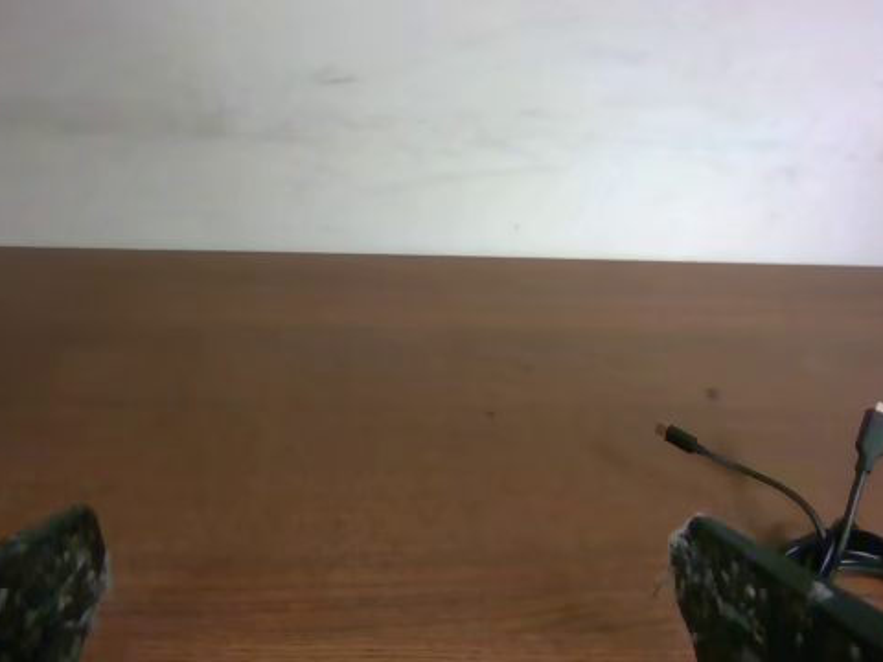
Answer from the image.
1. Camera-to-small connector at pixel [874, 434] range (centimetres)?
Maybe 30.0 centimeters.
2. By how much, and which way, is the small connector at pixel [874, 434] off to the side of the gripper (centimetres)?
Roughly 23.9 centimeters right for the small connector at pixel [874, 434].
